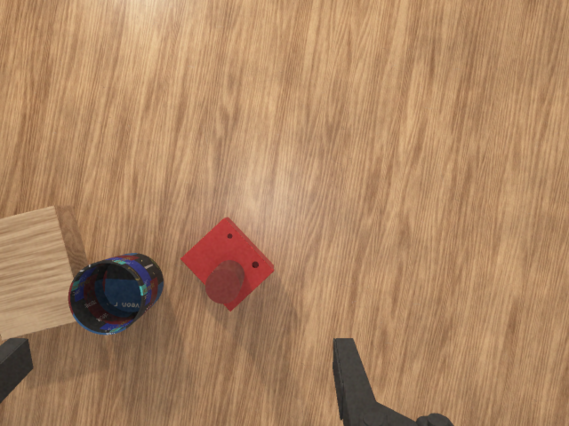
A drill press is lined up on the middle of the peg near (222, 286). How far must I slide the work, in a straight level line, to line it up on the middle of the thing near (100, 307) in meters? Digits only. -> 0.10
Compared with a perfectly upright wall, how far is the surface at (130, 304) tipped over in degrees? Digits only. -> 90
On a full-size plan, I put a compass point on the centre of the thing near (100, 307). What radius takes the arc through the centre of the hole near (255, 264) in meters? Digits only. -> 0.13
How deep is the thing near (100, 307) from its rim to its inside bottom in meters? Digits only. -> 0.07
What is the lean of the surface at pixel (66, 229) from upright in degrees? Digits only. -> 0
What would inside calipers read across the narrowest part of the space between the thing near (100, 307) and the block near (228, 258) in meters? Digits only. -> 0.03
